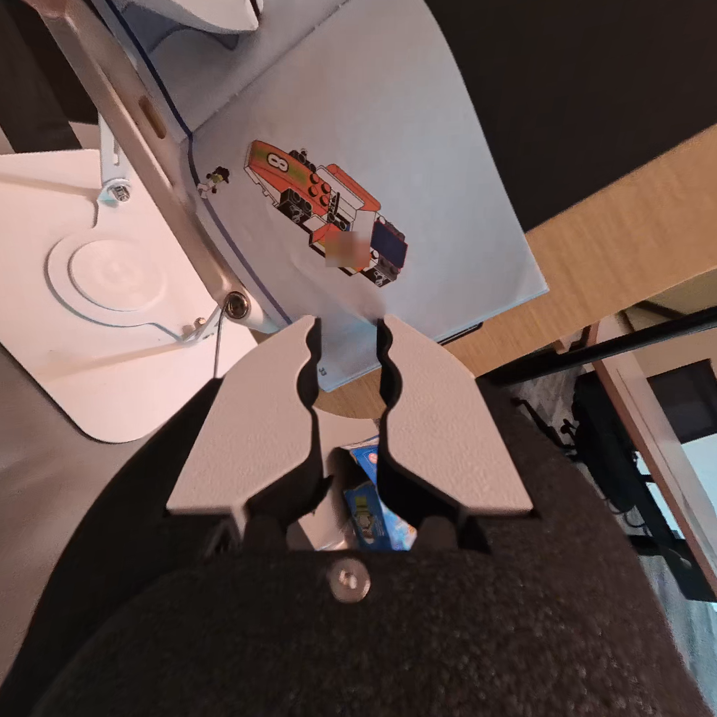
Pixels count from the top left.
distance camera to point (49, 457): 21.1 centimeters
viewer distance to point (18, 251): 22.7 centimeters
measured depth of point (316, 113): 12.2 centimeters
